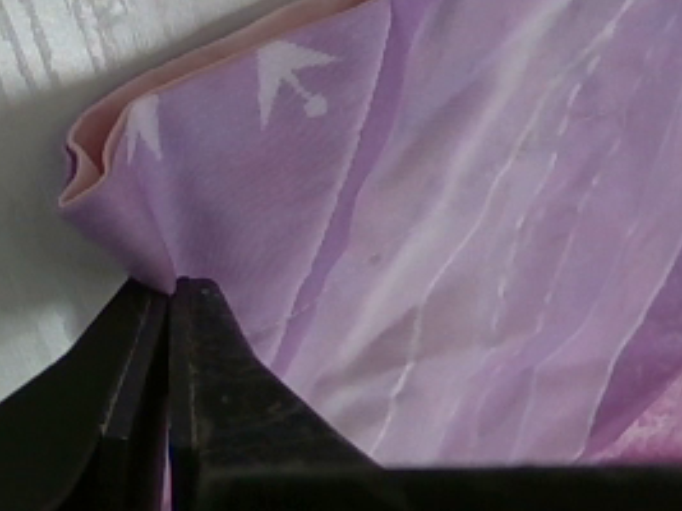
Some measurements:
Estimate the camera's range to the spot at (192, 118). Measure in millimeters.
approx. 142 millimetres
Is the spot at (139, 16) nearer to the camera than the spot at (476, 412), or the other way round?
the spot at (139, 16)
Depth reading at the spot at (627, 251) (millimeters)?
approx. 212 millimetres
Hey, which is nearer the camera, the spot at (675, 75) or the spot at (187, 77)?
the spot at (187, 77)
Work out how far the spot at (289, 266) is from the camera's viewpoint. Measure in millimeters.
approx. 161 millimetres
